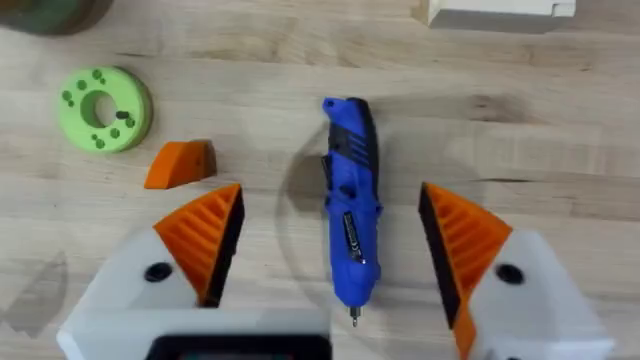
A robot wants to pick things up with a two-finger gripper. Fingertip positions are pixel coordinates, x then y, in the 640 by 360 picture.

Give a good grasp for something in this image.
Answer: [[314, 202], [391, 197]]

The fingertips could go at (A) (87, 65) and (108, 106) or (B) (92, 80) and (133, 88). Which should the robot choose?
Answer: A

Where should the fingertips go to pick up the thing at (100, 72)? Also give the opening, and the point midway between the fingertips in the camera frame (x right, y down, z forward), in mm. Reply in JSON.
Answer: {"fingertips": [[109, 109], [113, 58]], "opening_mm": 52, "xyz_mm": [-219, -94, 377]}

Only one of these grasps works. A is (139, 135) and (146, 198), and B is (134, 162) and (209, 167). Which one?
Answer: B

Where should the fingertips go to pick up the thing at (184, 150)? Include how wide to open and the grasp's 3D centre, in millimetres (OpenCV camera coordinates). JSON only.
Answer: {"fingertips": [[170, 138], [172, 196]], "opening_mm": 52, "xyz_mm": [-137, -6, 328]}

